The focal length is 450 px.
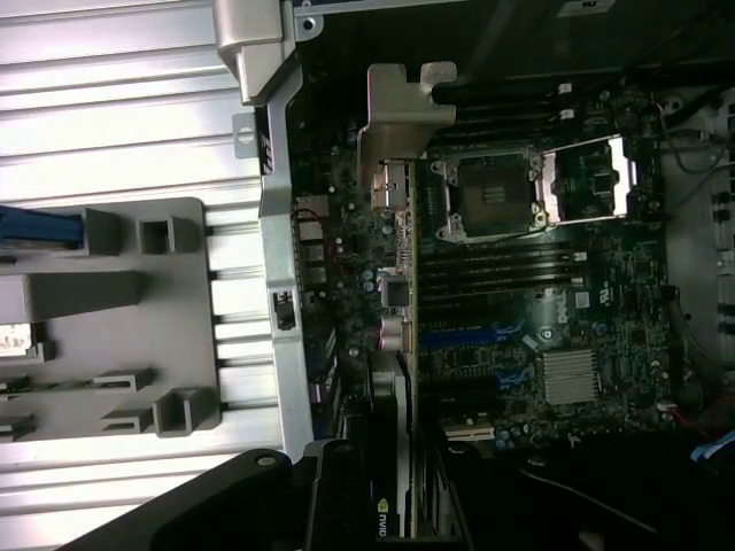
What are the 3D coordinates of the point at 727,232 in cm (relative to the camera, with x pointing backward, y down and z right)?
(-38.6, -4.2, 31.3)

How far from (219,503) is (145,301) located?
358mm

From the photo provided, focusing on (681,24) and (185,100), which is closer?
(681,24)

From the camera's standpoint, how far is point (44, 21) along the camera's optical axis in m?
0.39

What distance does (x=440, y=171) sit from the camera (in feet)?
1.23

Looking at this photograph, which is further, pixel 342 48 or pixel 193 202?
pixel 193 202

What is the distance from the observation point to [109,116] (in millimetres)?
396

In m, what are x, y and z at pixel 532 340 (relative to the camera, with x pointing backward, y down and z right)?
(-0.383, 0.050, 0.141)

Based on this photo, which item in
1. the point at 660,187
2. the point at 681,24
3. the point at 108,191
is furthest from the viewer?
the point at 108,191

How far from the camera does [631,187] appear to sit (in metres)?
0.32

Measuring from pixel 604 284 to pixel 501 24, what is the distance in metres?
0.22

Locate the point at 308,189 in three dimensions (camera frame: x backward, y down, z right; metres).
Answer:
(-0.373, -0.075, -0.048)

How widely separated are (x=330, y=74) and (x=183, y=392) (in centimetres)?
28.8

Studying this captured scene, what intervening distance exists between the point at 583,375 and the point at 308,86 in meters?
0.31

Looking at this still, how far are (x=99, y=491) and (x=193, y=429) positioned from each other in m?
0.13

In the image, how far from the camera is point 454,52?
12.40 inches

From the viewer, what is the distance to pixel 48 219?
0.32m

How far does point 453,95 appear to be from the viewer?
37.3 cm

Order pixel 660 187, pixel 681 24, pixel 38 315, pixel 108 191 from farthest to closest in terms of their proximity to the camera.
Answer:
pixel 108 191, pixel 660 187, pixel 681 24, pixel 38 315

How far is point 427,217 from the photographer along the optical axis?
378mm

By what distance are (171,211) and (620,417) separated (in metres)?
0.43

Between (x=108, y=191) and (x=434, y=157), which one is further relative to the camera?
(x=108, y=191)

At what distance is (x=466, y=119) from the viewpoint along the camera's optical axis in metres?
0.37
